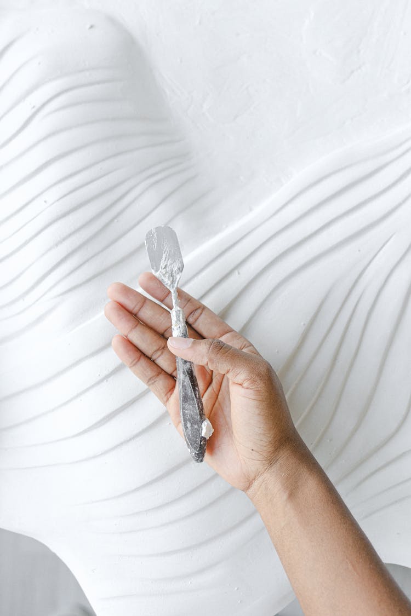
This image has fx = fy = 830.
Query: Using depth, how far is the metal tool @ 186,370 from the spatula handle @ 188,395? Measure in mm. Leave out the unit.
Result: 18
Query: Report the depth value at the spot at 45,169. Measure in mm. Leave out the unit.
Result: 670
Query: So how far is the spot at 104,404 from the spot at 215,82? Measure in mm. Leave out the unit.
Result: 309
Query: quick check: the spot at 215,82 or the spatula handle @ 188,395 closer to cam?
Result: spatula handle @ 188,395
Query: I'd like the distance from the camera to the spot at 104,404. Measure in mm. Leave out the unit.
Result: 650
